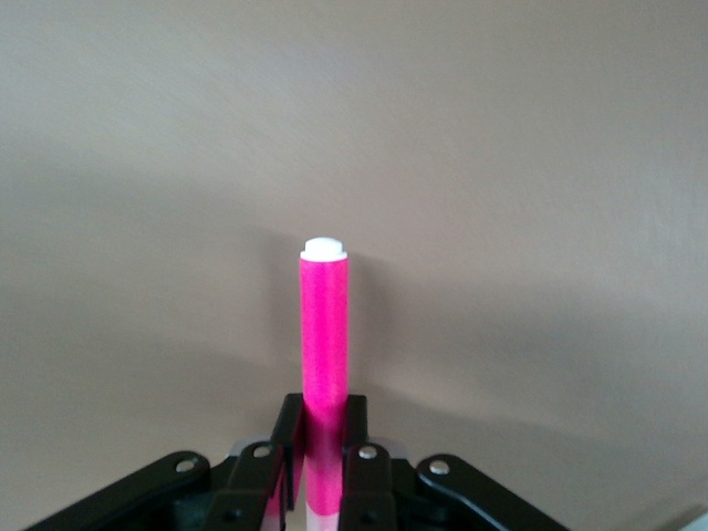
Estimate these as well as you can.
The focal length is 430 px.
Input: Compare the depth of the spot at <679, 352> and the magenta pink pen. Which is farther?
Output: the spot at <679, 352>
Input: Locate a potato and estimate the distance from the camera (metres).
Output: not visible
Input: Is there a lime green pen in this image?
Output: nope
